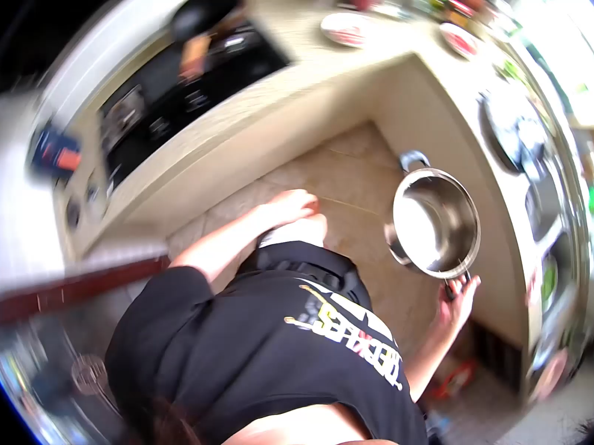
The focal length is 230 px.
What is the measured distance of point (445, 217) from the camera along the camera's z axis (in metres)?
0.440

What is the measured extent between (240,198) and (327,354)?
1326mm

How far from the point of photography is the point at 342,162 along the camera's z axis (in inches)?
52.24

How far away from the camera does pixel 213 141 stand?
60.2cm

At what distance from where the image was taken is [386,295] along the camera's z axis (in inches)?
48.86

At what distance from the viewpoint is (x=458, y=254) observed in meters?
0.412

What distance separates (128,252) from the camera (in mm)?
1021

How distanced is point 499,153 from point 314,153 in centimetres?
100.6

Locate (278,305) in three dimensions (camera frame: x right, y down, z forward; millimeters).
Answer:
(-19, 81, 214)

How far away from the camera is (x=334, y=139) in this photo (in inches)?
49.52

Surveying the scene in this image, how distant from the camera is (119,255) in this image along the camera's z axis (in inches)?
36.64

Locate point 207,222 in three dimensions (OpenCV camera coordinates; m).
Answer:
(-0.611, 0.001, 1.475)

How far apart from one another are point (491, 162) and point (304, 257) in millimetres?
644

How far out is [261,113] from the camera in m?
0.603

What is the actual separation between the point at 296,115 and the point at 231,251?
581 millimetres

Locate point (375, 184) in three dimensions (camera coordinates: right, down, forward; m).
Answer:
(0.488, -0.235, 1.363)
